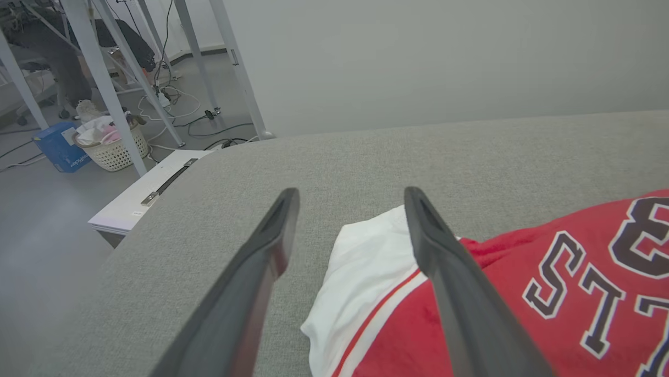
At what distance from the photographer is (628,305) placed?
6.25 inches

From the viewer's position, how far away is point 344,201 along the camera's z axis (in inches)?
11.70

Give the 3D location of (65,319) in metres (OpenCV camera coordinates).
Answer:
(-0.263, 0.129, 0.257)

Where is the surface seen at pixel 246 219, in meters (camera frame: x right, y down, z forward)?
(-0.098, 0.035, 0.304)

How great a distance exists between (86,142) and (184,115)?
582mm

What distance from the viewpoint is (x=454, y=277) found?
0.071 m

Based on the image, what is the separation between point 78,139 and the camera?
1.083 meters

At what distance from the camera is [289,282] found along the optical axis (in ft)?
0.771

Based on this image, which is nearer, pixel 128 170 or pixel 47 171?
pixel 128 170

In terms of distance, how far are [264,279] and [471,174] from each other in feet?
0.945

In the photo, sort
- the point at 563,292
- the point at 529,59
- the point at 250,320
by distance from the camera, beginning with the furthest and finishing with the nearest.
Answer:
the point at 529,59 > the point at 563,292 > the point at 250,320

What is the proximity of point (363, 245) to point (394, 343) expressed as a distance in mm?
84

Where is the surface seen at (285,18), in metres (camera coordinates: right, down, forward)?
(-0.101, -0.350, 0.534)

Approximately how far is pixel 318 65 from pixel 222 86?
1620 mm

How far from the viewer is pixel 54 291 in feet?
2.480

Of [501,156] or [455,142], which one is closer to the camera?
[501,156]

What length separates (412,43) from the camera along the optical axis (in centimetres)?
53.2

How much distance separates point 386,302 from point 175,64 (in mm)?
3338

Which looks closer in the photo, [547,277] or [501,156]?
[547,277]

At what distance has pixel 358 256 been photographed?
228mm

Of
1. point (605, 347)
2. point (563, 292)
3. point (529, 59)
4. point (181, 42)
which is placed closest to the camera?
point (605, 347)

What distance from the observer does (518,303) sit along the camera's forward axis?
17.8 centimetres

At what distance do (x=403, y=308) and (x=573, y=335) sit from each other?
10.2 centimetres
